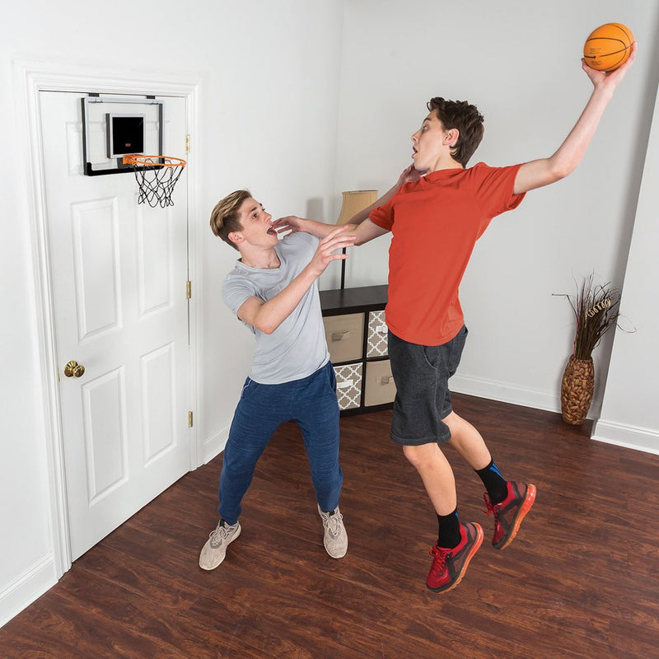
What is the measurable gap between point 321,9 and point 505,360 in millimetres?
2592

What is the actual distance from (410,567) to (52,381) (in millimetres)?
1697

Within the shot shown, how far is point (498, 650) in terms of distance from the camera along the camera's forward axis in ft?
8.65

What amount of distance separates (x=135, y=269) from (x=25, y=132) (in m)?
0.85

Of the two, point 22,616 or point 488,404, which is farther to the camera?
point 488,404

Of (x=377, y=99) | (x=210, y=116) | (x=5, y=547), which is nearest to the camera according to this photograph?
(x=5, y=547)

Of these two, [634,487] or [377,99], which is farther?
[377,99]

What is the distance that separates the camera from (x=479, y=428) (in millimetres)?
4438

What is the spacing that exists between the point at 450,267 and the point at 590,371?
237 centimetres

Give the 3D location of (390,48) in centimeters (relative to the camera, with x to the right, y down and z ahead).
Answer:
(41, -187, 467)

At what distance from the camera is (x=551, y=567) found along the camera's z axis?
122 inches

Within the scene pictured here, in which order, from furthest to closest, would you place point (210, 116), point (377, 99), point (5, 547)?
point (377, 99) → point (210, 116) → point (5, 547)

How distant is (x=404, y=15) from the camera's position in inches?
180

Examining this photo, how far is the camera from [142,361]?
130 inches

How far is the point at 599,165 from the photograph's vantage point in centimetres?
425

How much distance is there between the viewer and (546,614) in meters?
2.82

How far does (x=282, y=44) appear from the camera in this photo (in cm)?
401

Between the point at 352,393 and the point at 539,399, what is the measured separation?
51.4 inches

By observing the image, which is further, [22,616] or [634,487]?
[634,487]

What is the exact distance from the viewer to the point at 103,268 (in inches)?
116

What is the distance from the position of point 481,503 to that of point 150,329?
1856 mm

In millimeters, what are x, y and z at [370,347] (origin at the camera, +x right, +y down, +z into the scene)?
(259, 113, 4465)

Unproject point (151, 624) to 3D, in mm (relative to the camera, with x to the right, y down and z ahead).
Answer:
(-680, 1132, 2689)
